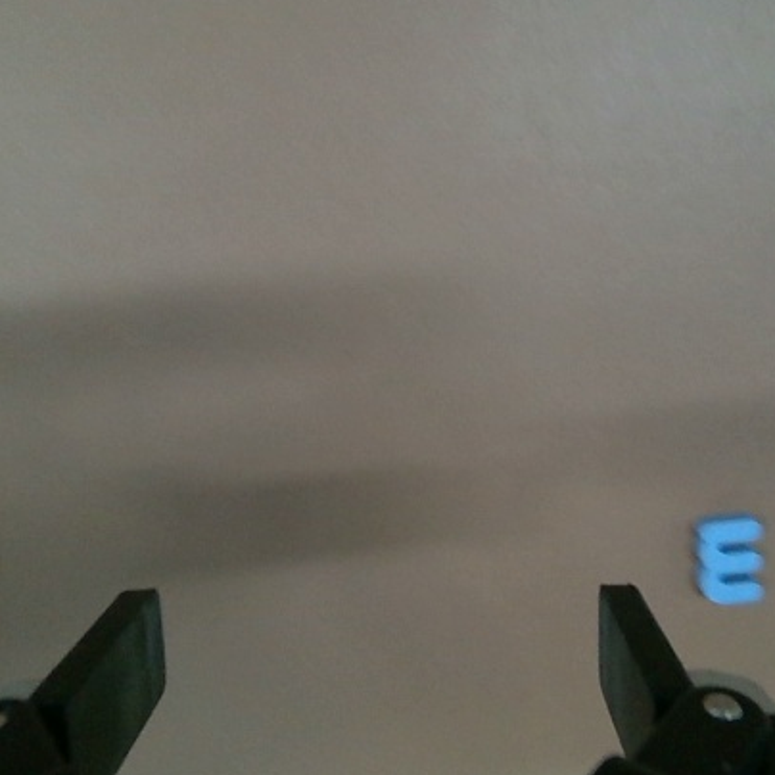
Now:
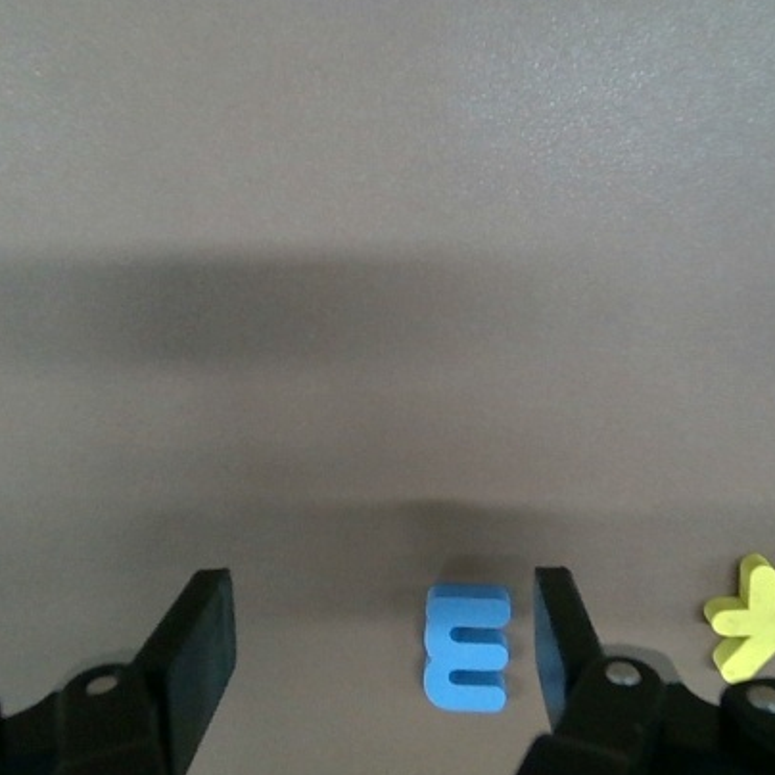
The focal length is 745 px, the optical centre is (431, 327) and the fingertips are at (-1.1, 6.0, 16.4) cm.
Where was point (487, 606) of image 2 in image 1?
[741, 526]
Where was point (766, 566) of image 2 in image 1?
out of view
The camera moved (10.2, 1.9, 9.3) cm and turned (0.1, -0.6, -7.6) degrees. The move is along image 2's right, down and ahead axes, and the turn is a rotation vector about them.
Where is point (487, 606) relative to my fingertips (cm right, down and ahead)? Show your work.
Match in image 1: (741, 526)
Lens distortion: small
Without the rotation = (741, 526) rotated by (-0.1, 0.6, 7.6) degrees = (721, 568)
Disparity in x = 721 - 487 = 234 px
Pixels from centre = 721 - 431 = 290 px
Depth = (focal length * move right - pixels from centre * move ahead) / disparity = (745 * 10.2 - 290 * 9.3) / 234 = (7599 - 2697) / 234 = 4902 / 234 = 20.9 cm
Right of the camera = (x - centre x) * depth / focal length = (487 - 431) * 20.9 / 745 = 1.6 cm
Down from the camera = (y - centre y) * depth / focal length = (606 - 327) * 20.9 / 745 = 7.8 cm
Offset = (right, down, depth) - fingertips = (1.6, 7.8, 20.9) - (-1.1, 6.0, 16.4) = (2.7, 1.8, 4.5) cm
Would the fingertips close on that exact spot? no
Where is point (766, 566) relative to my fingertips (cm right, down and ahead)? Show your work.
Match in image 1: out of view, so can't triangulate
Estimated depth ≈ 20.2 cm
Right of the camera ≈ 9.2 cm
Down from the camera ≈ 6.6 cm
Offset = (right, down, depth) - fingertips = (9.2, 6.6, 20.2) - (-1.1, 6.0, 16.4) = (10.3, 0.6, 3.8) cm
Would the fingertips close on that exact spot? no
